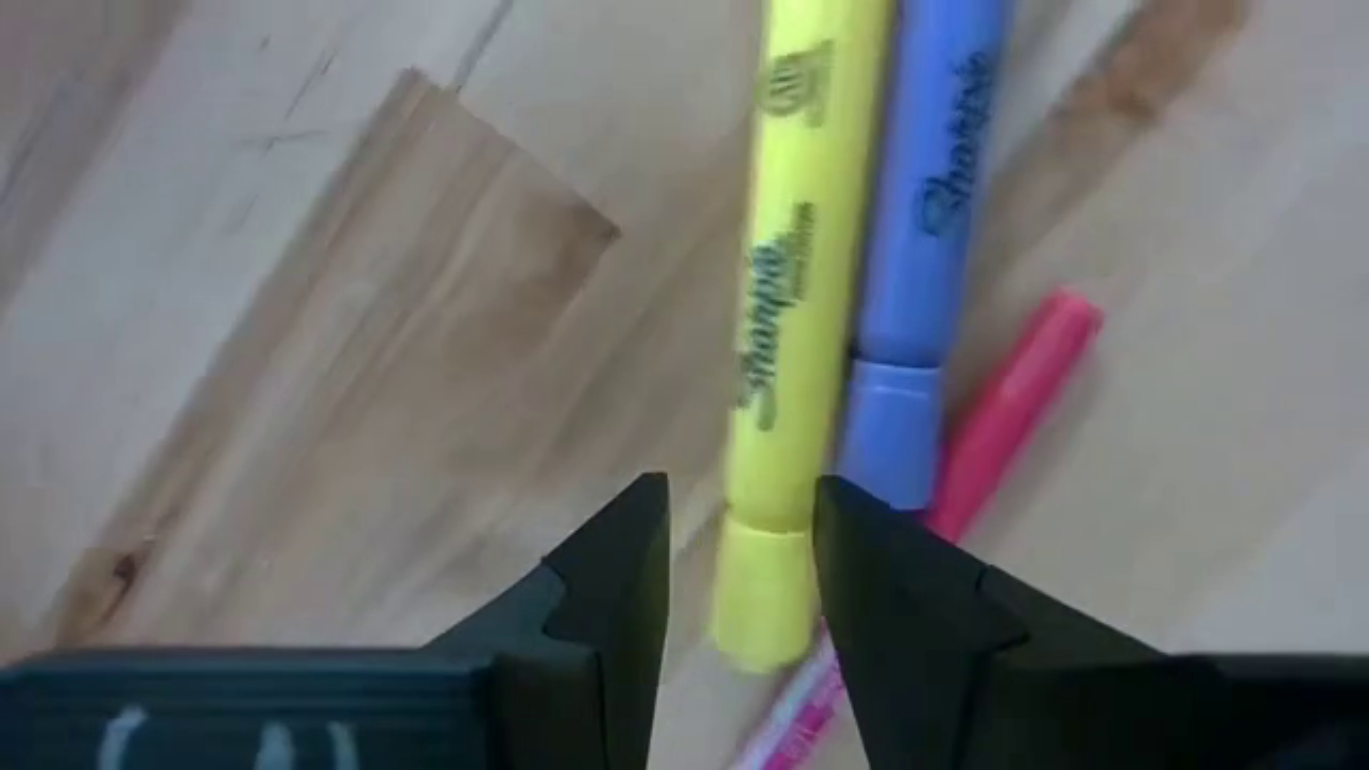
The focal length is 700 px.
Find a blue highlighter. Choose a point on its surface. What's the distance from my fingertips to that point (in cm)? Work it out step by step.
Where the fingertips would meet: pixel (754, 513), depth ~ 11.0 cm
Blue highlighter: pixel (952, 35), depth ~ 9.8 cm
Ahead = object depth - fingertip depth = 9.8 - 11.0 = -1.2 cm
Right of the fingertips ~ 2.7 cm
Down from the fingertips ~ -7.0 cm
Straight-line distance = sqrt(ahead**2 + right**2 + down**2) = sqrt((-1.2)**2 + 2.7**2 + (-7.0)**2) = 7.6 cm
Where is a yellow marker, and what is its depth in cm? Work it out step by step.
Pixel: (820, 88)
Edges: (741, 326), (845, 338)
Span in the image = sqrt((845 - 741)**2 + (338 - 326)**2) = 105 px
Actual span ~ 1.6 cm
Depth = focal length * actual span / span in the image = 700 * 1.6 / 105 = 10.7 cm
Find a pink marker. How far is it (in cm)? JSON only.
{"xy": [991, 437], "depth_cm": 12.0}
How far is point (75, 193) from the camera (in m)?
0.115
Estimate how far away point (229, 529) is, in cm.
13.0
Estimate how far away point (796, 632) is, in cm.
12.0
